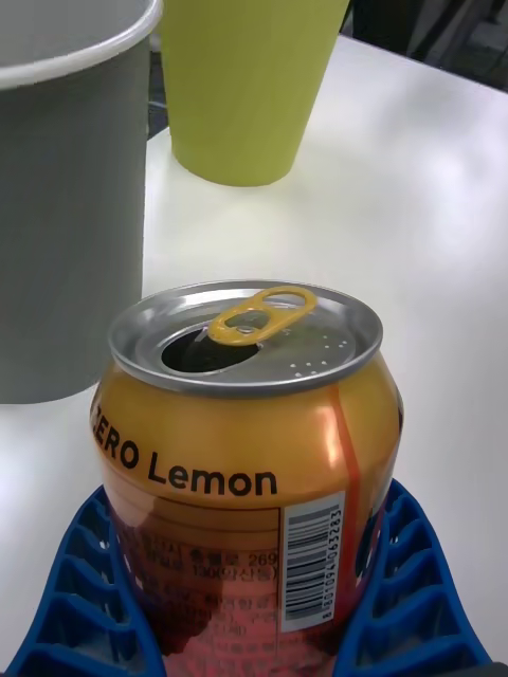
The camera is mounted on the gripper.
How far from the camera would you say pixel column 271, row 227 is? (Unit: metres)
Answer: 0.463 metres.
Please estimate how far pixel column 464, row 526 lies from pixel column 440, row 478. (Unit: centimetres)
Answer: 3.5 centimetres.
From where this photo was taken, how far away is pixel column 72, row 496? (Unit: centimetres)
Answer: 27.6 centimetres.
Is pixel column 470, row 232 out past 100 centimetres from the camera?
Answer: No.
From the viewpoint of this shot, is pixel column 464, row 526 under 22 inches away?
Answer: Yes.
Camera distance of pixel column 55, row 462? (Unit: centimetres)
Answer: 28.7 centimetres.
